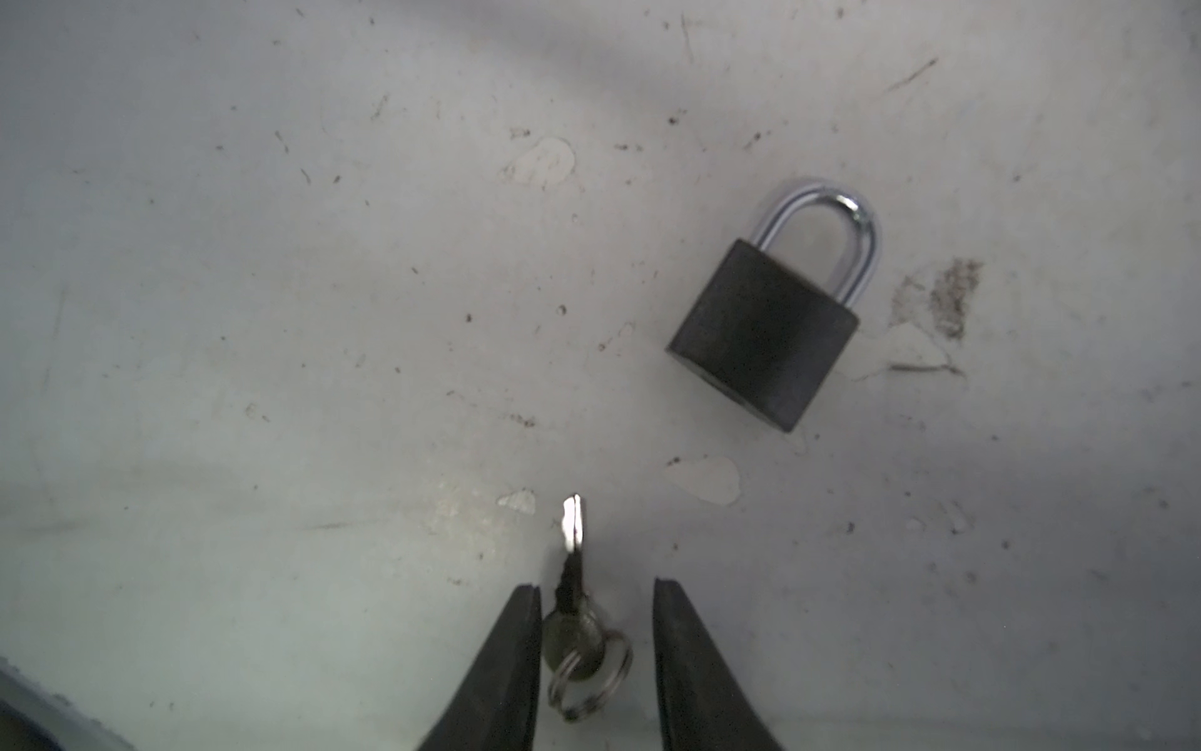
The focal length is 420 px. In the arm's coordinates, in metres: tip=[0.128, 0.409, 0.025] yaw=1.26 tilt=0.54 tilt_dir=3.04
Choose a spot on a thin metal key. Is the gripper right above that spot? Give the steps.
Thin metal key: at (577, 639)
Going straight down, the gripper lands at: (592, 589)
Offset right in the image ≈ -0.003 m
Offset up in the image ≈ -0.010 m
Image right, in the arm's axes = (cos(yaw), sin(yaw)) = (cos(1.26), sin(1.26)) = (0.306, 0.952)
Image up, in the arm's axes = (-sin(yaw), cos(yaw)) = (-0.952, 0.306)
Move = offset right × image right + offset up × image up = -0.003 × (0.306, 0.952) + (-0.010) × (-0.952, 0.306) = (0.009, -0.006) m
Target = tip + move = (0.128, 0.409) + (0.009, -0.006) = (0.137, 0.403) m
Distance to move = √(0.009² + (-0.006)²) = 0.011 m
Lined up (within 0.02 m)? 0.011 < 0.02, so yes
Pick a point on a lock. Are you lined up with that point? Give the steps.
Lock: at (765, 332)
Going straight down, the gripper lands at: (592, 589)
Offset right in the image ≈ 0.039 m
Offset up in the image ≈ 0.056 m
Image right, in the arm's axes = (cos(yaw), sin(yaw)) = (cos(1.26), sin(1.26)) = (0.306, 0.952)
Image up, in the arm's axes = (-sin(yaw), cos(yaw)) = (-0.952, 0.306)
Move = offset right × image right + offset up × image up = 0.039 × (0.306, 0.952) + 0.056 × (-0.952, 0.306) = (-0.041, 0.054) m
Target = tip + move = (0.128, 0.409) + (-0.041, 0.054) = (0.087, 0.463) m
Distance to move = √((-0.041)² + 0.054²) = 0.068 m
Lined up (within 0.02 m)? 0.068 ≥ 0.02, so no
